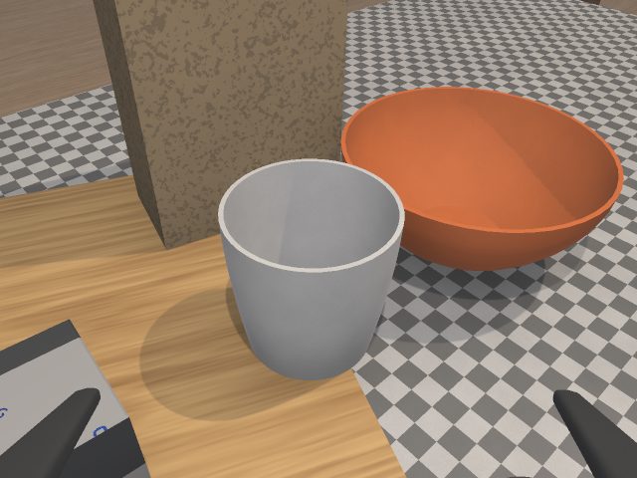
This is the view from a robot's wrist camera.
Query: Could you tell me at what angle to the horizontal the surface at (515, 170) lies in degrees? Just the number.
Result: 48
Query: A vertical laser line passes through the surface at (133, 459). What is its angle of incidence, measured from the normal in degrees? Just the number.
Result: 90
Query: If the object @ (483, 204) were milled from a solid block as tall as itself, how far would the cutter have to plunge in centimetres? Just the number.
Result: 6
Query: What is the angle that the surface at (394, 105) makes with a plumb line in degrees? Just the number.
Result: 7
